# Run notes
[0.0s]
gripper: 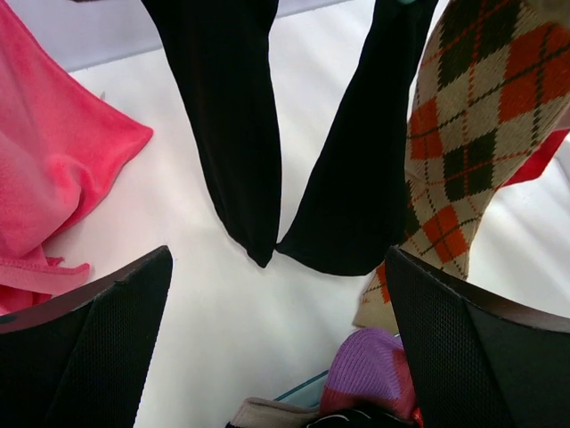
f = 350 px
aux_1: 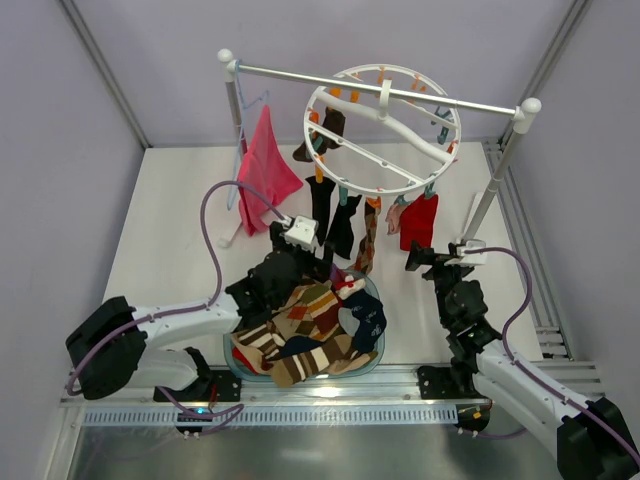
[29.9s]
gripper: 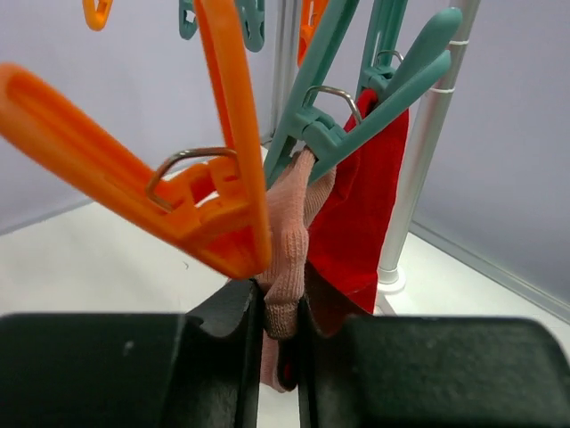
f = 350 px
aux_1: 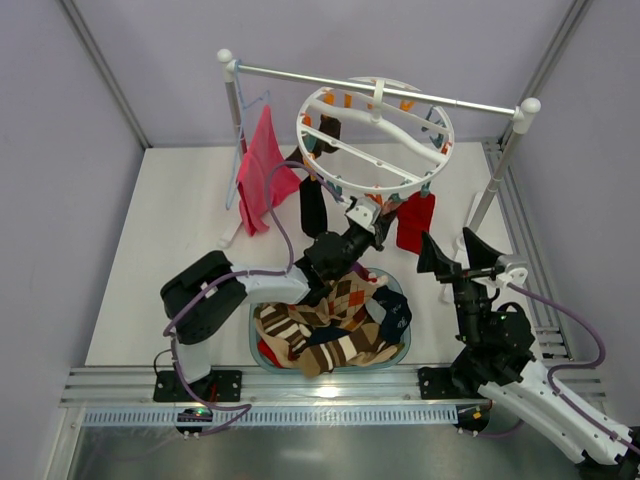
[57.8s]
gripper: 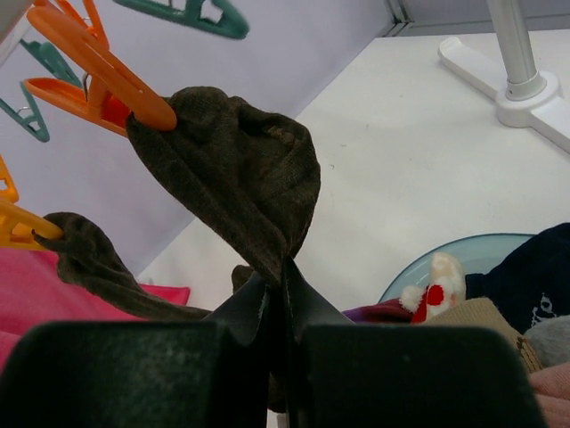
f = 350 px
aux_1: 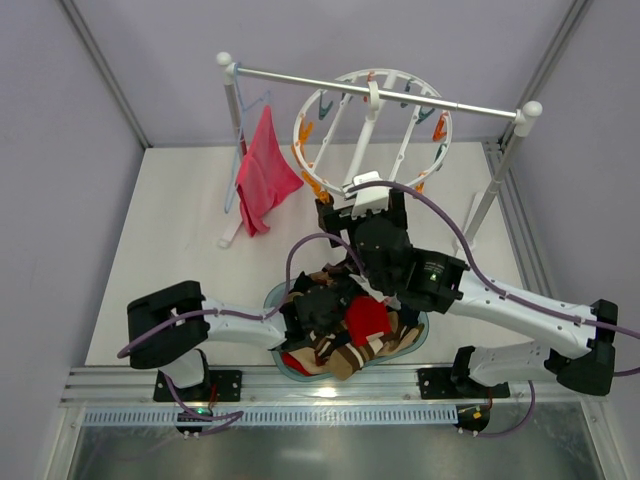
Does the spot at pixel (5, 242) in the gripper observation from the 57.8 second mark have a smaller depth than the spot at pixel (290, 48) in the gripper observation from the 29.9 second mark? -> Yes.
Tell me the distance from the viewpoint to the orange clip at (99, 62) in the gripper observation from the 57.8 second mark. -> Roughly 11.2 cm.
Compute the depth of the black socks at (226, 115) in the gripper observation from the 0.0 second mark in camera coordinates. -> Roughly 18.5 cm.
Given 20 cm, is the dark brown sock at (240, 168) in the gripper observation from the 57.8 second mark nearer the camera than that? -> Yes.
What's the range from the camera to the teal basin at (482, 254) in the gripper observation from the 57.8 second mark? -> Roughly 23.4 cm.
